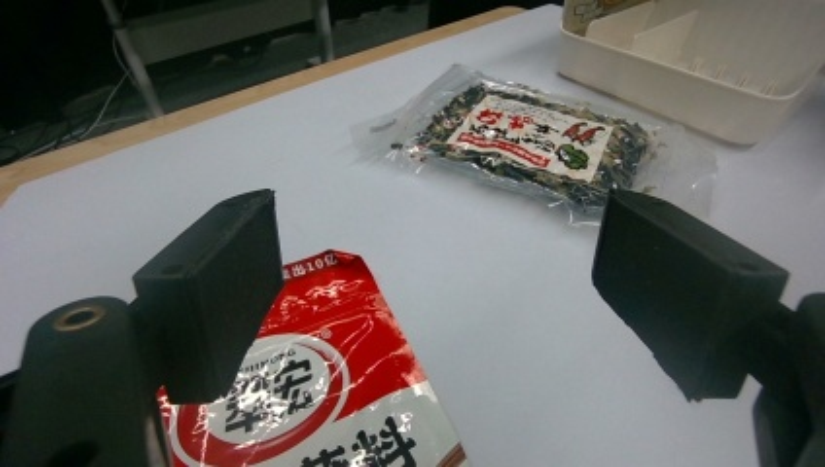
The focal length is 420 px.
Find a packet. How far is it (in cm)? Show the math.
Pixel: (557, 150)
Edges: (400, 111), (709, 198)
Span in pixels = √((709 − 400)² + (198 − 111)²) = 321 px
Real span ≈ 26.6 cm
Depth = focal length × real span ÷ span in pixels = 420 × 26.6 ÷ 321 = 34.8 cm
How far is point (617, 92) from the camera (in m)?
0.429
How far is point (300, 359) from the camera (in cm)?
22.5
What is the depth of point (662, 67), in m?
0.380
